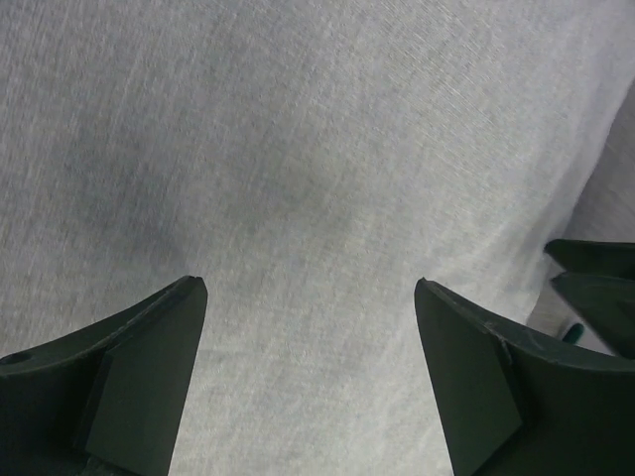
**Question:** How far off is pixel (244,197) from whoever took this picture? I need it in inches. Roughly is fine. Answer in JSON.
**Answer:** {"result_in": 6}

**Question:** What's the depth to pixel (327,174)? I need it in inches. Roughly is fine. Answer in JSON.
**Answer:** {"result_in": 7}

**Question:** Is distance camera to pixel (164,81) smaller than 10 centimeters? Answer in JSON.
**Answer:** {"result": false}

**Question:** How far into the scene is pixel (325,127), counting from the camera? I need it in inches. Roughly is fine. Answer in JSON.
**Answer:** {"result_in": 7}

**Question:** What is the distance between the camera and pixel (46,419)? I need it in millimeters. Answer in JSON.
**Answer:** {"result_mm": 61}

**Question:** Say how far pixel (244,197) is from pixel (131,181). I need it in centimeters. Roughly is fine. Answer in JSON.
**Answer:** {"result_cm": 4}

